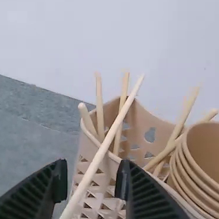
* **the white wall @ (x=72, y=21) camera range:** 0.460 metres
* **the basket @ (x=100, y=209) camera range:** 0.224 metres
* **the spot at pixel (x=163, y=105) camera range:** 0.507 metres
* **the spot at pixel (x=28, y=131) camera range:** 0.389 metres
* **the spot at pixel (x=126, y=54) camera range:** 0.470 metres
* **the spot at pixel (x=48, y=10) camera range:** 0.459 metres
